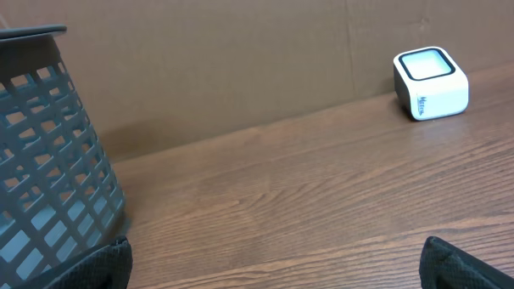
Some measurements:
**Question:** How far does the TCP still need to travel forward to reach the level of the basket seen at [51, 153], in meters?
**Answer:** about 0.194 meters

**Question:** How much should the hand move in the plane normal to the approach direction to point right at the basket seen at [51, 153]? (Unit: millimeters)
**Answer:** left: 240 millimeters / down: 57 millimeters

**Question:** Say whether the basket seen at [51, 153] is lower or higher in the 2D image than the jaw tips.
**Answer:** higher

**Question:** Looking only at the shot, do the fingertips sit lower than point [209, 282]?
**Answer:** no

